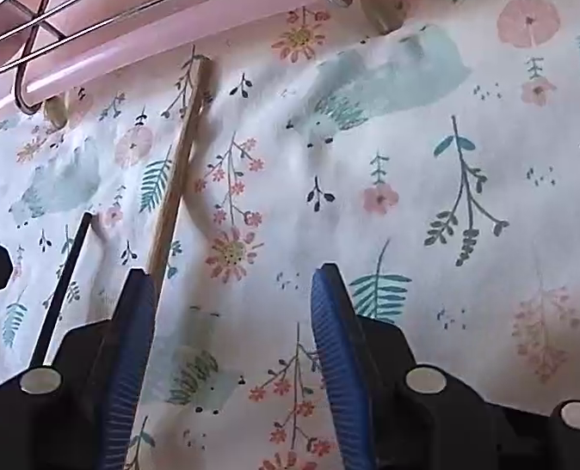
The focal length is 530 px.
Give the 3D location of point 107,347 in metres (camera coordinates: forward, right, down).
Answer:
(0.092, -0.033, 0.022)

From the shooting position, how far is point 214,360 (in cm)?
17.6

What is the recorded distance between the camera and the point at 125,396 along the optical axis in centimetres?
8.9

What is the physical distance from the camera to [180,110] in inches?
8.83

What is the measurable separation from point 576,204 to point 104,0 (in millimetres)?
214

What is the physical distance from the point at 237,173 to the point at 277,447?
99 mm

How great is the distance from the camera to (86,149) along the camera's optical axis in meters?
0.247

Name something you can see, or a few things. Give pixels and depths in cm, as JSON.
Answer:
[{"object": "wooden chopstick", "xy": [175, 189], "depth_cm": 20.2}]

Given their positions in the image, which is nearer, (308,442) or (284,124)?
(308,442)

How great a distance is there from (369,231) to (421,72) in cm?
5.9

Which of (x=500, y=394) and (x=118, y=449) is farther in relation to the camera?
(x=500, y=394)

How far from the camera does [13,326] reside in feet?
0.762

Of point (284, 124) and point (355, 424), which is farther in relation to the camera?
point (284, 124)

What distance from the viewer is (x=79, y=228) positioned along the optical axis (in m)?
0.226

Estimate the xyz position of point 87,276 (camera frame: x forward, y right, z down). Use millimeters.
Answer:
(221, -88, 20)

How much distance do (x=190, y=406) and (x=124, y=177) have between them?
4.24 inches

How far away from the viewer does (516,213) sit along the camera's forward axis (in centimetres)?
14.5

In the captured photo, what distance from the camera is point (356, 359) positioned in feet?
0.311
